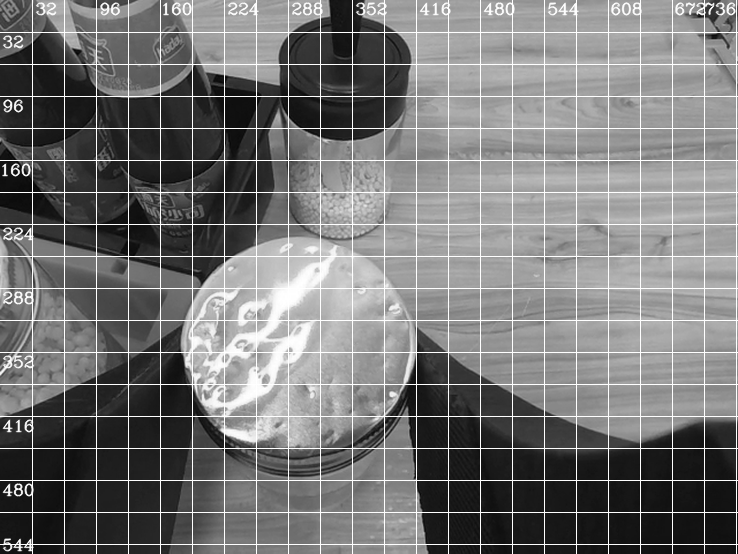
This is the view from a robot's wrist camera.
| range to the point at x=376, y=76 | 22 cm |
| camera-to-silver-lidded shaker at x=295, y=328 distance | 12 cm |
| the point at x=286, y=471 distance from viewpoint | 11 cm |
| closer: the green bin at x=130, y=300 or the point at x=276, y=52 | the green bin at x=130, y=300 |
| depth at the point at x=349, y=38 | 22 cm |
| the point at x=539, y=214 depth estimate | 33 cm |
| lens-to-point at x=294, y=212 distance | 30 cm |
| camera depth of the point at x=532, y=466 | 6 cm |
